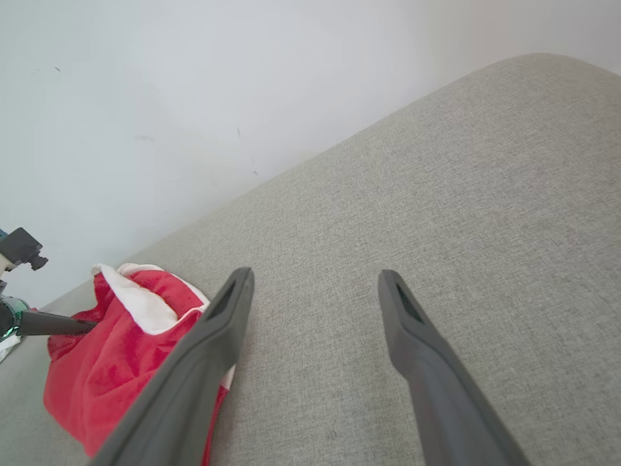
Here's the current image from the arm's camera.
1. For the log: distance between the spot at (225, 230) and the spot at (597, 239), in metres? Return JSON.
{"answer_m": 0.33}
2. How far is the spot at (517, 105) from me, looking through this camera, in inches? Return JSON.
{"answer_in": 11}
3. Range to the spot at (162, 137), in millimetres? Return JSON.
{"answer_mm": 603}
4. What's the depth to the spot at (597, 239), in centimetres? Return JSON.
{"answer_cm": 16}
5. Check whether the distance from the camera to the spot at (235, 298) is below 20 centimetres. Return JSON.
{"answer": true}
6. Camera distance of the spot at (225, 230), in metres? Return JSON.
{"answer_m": 0.37}
